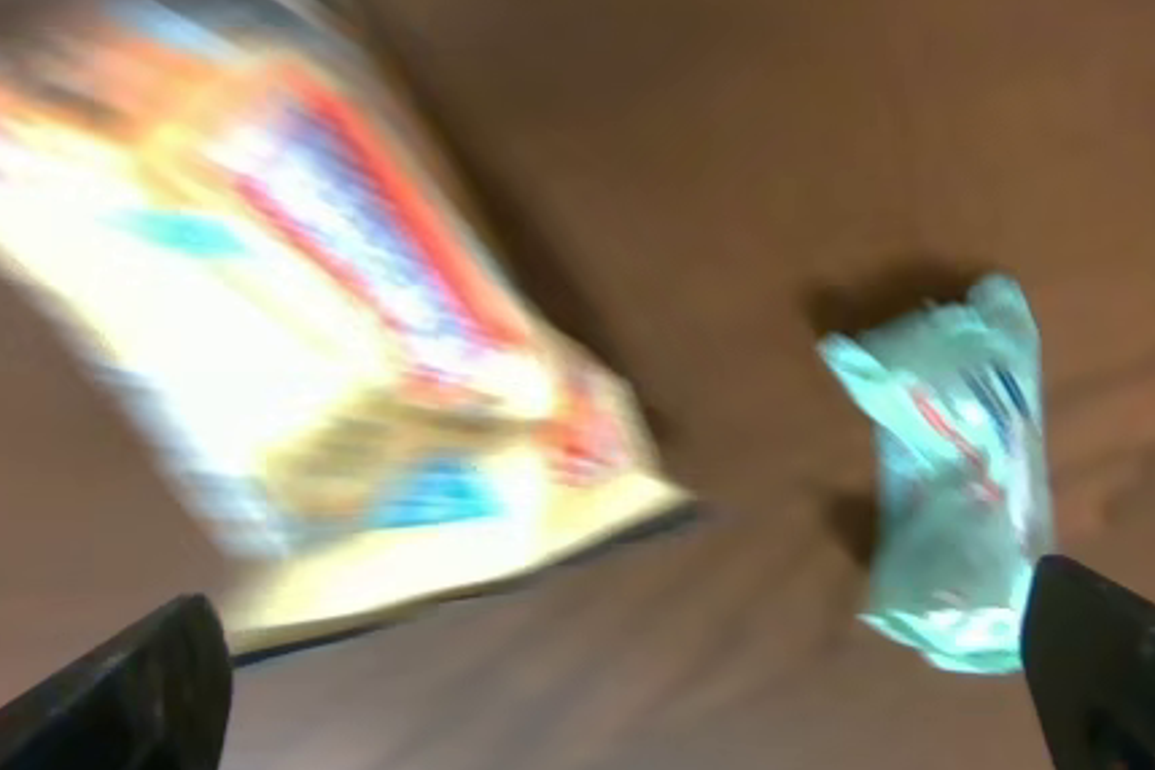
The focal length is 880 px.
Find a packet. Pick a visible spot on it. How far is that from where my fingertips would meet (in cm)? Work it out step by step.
Where the fingertips would meet: at (601, 655), depth ≈ 9.5 cm
Packet: at (943, 370), depth ≈ 26.6 cm
Forward = object depth - fingertip depth = 26.6 - 9.5 = 17.1 cm
Right of the fingertips ≈ 10.4 cm
Down from the fingertips ≈ -2.4 cm
Total distance = sqrt(forward^2 + right^2 + down^2) = sqrt(17.1^2 + 10.4^2 + (-2.4)^2) = 20.2 cm
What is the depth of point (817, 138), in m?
0.281
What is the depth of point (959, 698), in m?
0.281
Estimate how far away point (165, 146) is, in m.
0.207
